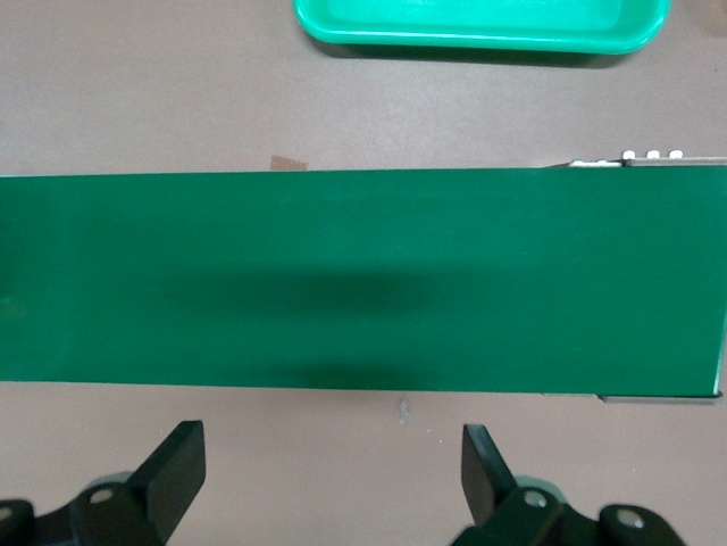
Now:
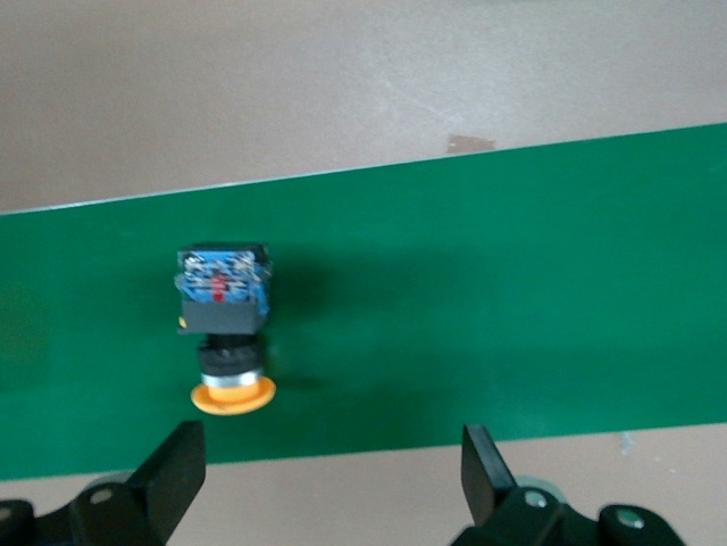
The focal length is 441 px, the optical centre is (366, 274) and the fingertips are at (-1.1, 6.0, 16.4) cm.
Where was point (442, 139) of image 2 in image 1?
[265, 157]
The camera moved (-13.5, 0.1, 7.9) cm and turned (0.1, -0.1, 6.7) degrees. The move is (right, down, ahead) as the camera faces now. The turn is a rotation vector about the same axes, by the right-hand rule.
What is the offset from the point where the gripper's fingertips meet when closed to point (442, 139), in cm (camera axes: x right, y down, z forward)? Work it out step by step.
Same point in image 1: (265, 157)
Lens distortion: small
Corrected for the turn = (265, 157) rotated by (-0.1, 0.1, -6.7) degrees = (253, 170)
Disparity in x = 253 - 442 = -189 px
Pixels from centre = 253 - 366 = -113 px
Depth = (focal length × move right - pixels from centre × move ahead) / disparity = (441 × (-13.5) - (-113) × 7.9) / (-189) = (-5953.5 - (-892.7)) / (-189) = -5060.8 / (-189) = 26.8 cm
Right of the camera = (x - centre x) × depth / focal length = (442 - 366) × 26.8 / 441 = 4.6 cm
Down from the camera = (y - centre y) × depth / focal length = (139 - 274) × 26.8 / 441 = -8.2 cm
From the fingertips = (right, down, depth) - fingertips = (4.6, -8.2, 26.8) - (-1.1, 6.0, 16.4) = (5.7, -14.2, 10.4) cm
Is that point where the fingertips would close? no
